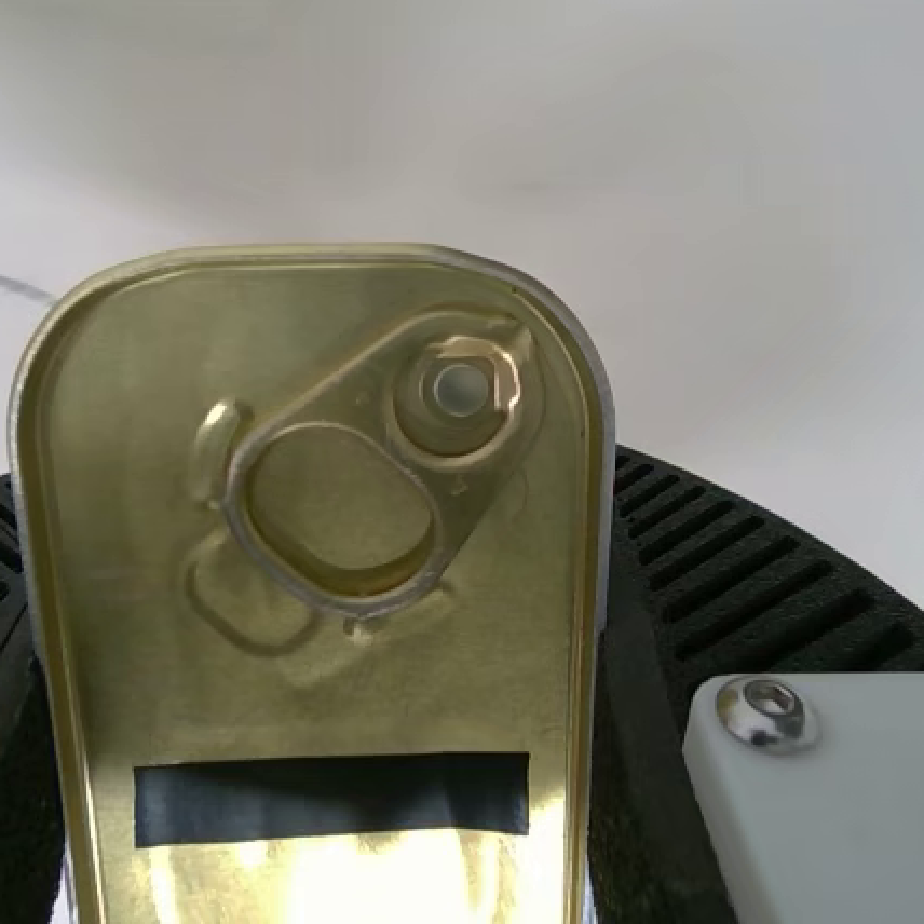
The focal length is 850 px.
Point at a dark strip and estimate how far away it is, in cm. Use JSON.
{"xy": [266, 799], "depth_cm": 8.3}
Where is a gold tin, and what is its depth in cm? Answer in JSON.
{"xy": [314, 469], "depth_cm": 7.7}
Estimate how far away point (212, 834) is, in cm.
8.3
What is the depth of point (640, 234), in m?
0.215
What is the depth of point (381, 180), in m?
0.211
